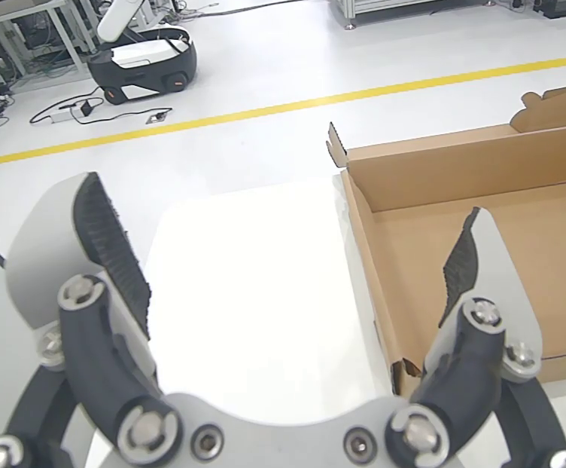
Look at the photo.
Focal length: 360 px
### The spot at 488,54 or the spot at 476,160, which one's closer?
the spot at 476,160

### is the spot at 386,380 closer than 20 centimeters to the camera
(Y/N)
N

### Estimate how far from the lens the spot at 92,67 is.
about 218.7 centimeters

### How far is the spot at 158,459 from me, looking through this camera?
about 5.8 centimeters

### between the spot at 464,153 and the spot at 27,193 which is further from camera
the spot at 27,193

